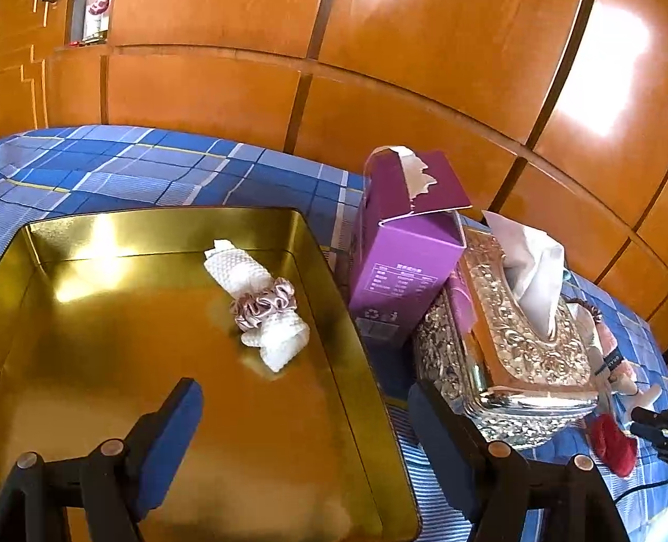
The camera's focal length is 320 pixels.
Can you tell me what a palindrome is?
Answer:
A palindrome is a word or phrase that reads the same forwards and backwards, such as 'level'.
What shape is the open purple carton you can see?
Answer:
Box-shaped, with flat rectangular sides
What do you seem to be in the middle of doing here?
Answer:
I seem to be handling a rolled white cloth, either placing it in a tray or picking it up.
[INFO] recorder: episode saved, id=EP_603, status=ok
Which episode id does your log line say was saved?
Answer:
EP_603
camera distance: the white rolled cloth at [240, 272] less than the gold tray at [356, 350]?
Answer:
no
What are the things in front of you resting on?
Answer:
They are on a surface covered with a blue checked cloth.
